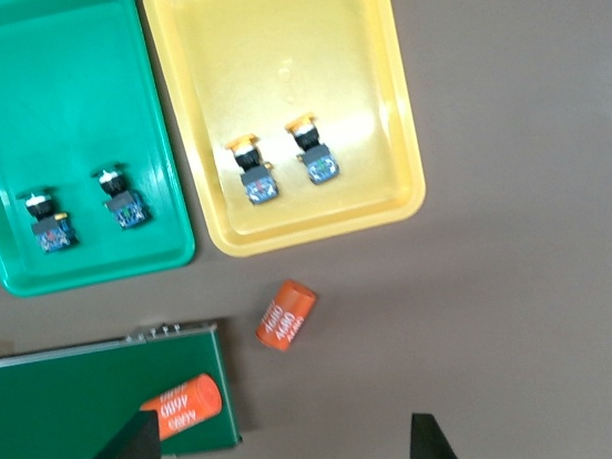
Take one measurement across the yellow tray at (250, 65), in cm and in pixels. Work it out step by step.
Physical span ≈ 26.4 cm
Edges: (181, 131), (404, 80)
Span in pixels = sqrt((404 - 181)^2 + (131 - 80)^2) = 229 px
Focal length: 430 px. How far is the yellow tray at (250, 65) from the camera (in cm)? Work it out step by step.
Distance = focal length * physical span / span in pixels = 430 * 26.4 / 229 = 49.6 cm
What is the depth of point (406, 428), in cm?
59.5
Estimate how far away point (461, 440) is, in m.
0.60
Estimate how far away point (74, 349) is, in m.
0.51
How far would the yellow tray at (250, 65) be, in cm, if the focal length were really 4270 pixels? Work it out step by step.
Distance = focal length * physical span / span in pixels = 4270 * 26.4 / 229 = 492.3 cm
